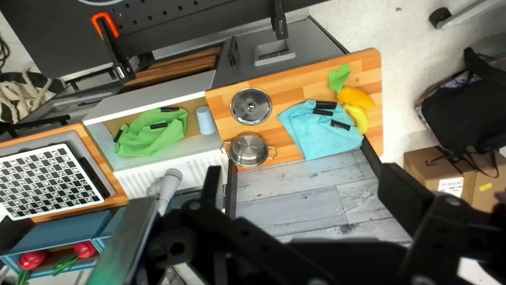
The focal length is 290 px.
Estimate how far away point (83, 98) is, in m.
1.011
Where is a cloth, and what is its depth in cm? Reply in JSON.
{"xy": [322, 139], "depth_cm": 71.1}
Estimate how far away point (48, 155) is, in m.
0.751
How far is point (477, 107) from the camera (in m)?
1.110
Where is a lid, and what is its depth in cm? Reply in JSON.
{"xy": [252, 104], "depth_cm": 69.4}
